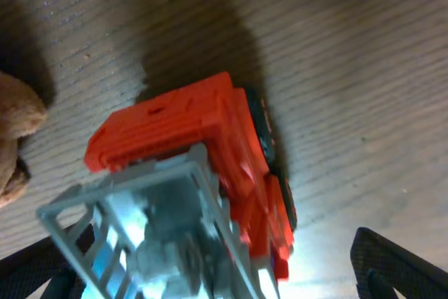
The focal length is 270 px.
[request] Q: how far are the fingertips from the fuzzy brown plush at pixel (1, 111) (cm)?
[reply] about 9.7 centimeters
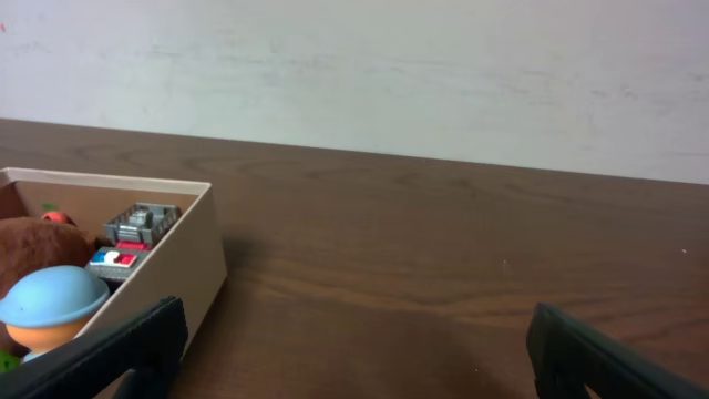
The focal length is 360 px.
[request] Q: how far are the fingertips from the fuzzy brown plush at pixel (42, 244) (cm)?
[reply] about 27.2 centimeters
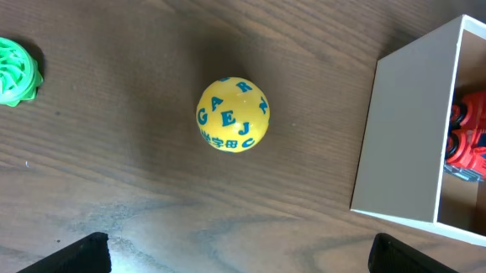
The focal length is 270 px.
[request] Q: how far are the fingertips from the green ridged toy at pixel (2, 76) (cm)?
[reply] about 23.4 centimeters
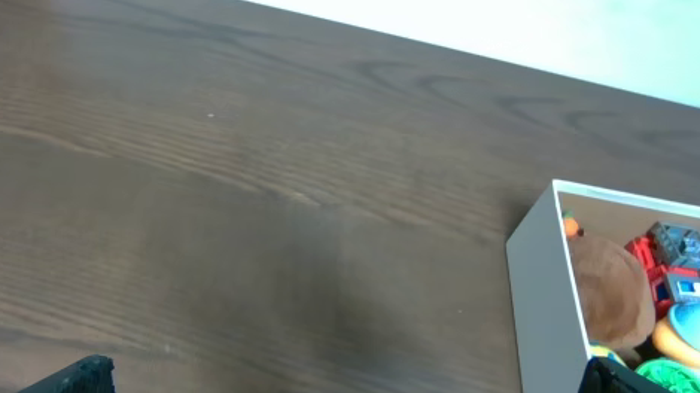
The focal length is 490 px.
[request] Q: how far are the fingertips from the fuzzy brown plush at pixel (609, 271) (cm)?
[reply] about 35.9 centimeters
